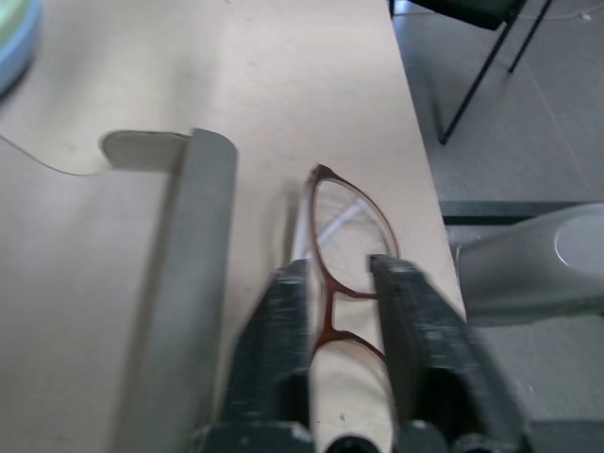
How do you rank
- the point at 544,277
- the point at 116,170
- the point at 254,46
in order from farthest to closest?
1. the point at 544,277
2. the point at 254,46
3. the point at 116,170

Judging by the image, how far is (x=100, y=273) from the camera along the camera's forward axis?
134 mm

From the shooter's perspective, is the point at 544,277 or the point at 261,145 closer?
the point at 261,145

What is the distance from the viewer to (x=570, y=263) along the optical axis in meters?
0.302

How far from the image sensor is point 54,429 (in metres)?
0.112

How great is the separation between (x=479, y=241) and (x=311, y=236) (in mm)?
316

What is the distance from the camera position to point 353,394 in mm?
124

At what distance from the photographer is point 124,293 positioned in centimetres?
13.2

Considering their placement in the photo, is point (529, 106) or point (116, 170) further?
point (529, 106)

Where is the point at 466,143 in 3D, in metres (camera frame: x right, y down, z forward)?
(0.418, -0.215, 0.940)

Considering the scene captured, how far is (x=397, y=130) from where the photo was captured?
17.7 cm

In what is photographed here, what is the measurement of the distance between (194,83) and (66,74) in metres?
0.064

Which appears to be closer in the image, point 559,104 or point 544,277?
point 544,277

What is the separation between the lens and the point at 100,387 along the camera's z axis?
11.8cm

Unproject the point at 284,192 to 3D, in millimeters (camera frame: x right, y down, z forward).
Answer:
(-7, -15, 156)

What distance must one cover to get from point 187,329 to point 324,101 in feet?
0.411

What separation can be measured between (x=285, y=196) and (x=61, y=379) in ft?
0.331

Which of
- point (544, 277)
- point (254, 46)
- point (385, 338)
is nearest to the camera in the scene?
point (385, 338)

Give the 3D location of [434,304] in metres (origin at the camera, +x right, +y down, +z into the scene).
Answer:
(0.027, 0.016, 0.076)

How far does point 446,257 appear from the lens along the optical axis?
147 mm

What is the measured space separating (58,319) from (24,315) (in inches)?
0.46

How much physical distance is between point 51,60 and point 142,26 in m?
0.050

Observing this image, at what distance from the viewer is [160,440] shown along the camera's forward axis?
0.099 metres
